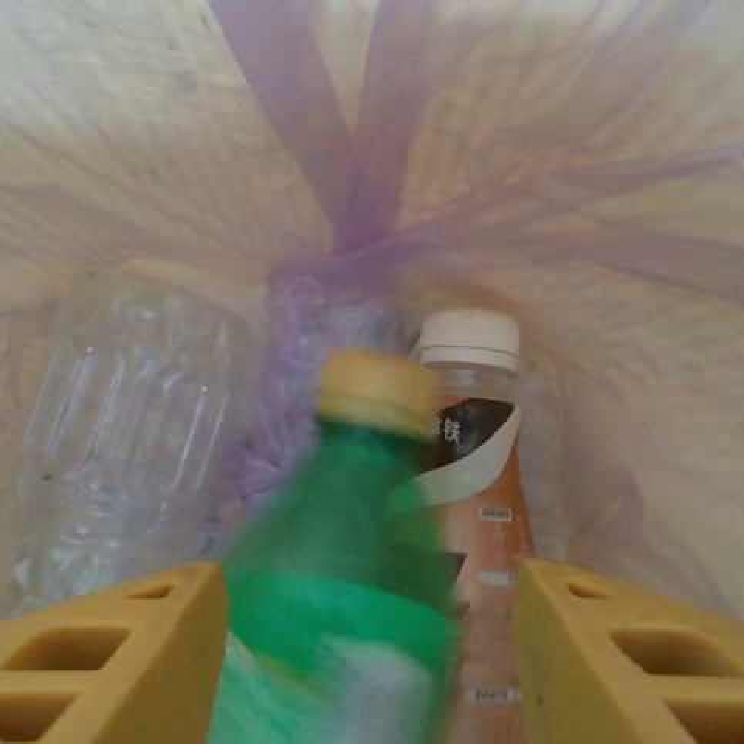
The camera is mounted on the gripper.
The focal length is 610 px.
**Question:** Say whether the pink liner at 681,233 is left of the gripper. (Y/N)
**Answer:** N.

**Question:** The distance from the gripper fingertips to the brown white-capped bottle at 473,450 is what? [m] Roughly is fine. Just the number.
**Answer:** 0.10

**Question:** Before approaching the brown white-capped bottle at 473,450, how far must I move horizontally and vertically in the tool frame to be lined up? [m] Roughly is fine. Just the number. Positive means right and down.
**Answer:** (0.03, 0.03)

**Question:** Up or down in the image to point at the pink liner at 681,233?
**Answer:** up

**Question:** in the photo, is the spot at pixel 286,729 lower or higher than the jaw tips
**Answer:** Lower.

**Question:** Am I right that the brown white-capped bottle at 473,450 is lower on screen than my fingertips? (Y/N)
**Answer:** N.

